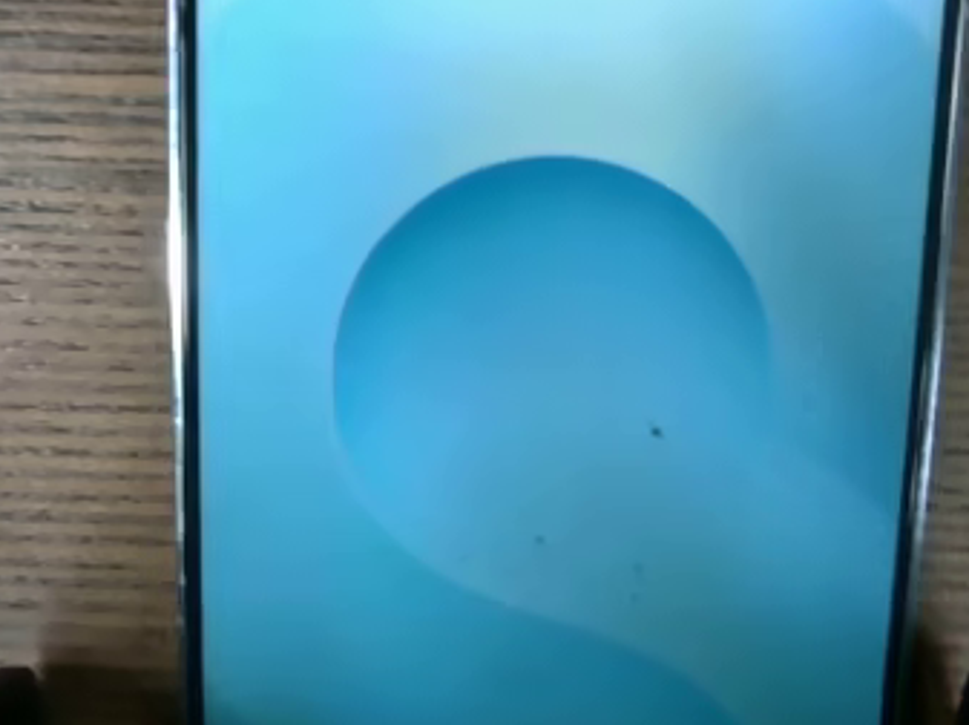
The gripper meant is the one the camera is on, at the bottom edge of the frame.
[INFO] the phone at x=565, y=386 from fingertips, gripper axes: 0.6 centimeters right / 3.3 centimeters up / 0.9 centimeters forward.
